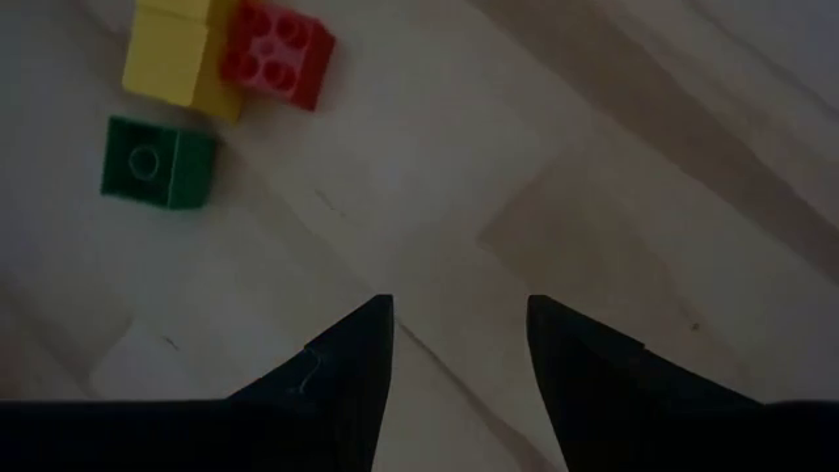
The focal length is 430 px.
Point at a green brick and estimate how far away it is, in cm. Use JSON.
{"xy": [159, 161], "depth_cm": 16.5}
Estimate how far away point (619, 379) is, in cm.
6.6
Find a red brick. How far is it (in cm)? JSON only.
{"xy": [277, 51], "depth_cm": 15.8}
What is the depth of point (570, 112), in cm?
16.2
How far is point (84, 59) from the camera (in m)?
0.19
